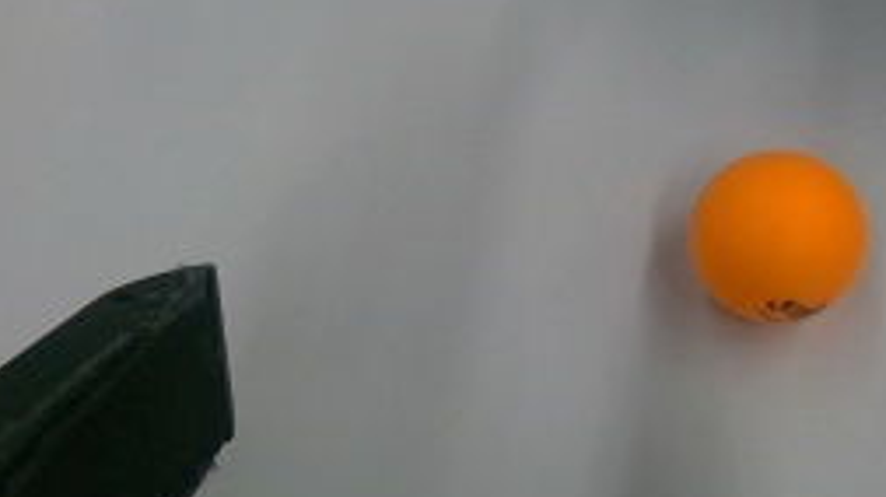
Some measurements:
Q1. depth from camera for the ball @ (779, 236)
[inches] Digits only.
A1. 6.5

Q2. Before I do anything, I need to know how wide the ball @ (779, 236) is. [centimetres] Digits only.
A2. 3.9

